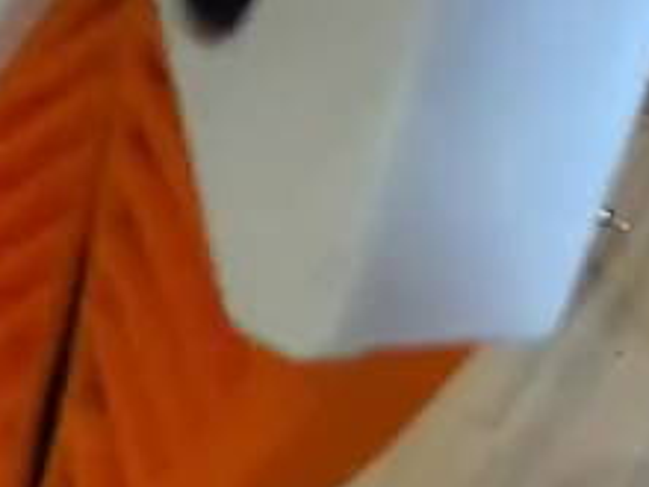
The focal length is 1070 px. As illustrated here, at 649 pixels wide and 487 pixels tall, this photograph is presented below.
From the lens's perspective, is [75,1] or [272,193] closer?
[272,193]

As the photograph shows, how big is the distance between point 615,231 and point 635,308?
0.08 metres

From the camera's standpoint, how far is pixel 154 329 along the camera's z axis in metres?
0.12

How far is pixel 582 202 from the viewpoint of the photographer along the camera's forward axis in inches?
4.32

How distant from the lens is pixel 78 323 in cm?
14.8

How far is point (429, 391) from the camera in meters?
0.12

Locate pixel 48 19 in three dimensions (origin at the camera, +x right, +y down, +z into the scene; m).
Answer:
(-0.037, -0.030, 0.144)

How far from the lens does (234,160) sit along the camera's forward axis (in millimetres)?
105

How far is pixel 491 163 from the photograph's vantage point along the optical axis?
10.1cm

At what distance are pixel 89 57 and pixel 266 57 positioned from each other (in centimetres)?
4.6

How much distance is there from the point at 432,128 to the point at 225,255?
0.079 feet

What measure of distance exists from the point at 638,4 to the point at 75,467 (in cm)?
8.5

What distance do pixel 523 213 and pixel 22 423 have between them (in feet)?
0.27

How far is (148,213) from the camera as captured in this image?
0.13 m

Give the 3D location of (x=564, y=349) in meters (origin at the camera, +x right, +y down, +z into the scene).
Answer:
(0.117, 0.053, 0.543)

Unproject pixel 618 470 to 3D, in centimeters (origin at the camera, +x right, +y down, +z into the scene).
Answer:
(12.4, 9.8, 47.1)

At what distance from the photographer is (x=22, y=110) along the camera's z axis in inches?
5.91

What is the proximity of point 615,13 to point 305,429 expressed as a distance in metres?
0.05

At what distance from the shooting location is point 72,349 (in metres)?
0.15
